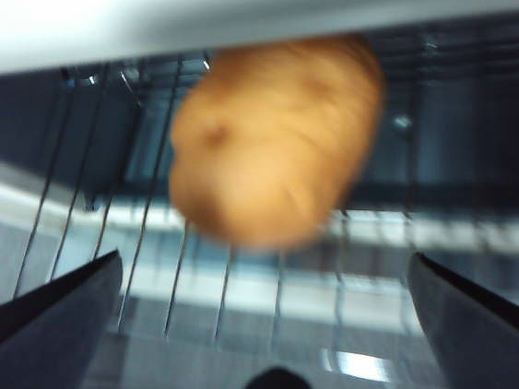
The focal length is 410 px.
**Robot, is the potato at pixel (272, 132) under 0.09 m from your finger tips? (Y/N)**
Y

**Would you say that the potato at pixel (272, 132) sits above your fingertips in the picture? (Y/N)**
Y

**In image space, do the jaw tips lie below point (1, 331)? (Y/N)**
N

